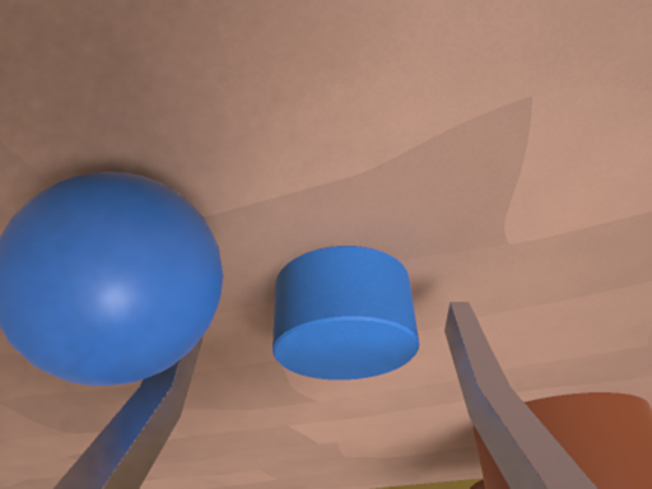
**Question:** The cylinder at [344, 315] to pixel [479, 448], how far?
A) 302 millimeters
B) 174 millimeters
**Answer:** B

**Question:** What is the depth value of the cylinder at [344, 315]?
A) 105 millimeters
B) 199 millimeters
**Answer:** A

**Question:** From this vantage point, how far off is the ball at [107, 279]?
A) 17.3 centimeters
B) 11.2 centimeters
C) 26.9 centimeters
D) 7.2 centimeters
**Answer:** D

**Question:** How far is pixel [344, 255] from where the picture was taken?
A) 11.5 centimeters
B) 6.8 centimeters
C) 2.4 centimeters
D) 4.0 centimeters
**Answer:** A

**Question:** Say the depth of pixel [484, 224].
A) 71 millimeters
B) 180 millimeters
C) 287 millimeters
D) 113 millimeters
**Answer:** D

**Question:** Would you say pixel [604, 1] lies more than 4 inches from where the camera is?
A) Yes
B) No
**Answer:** B

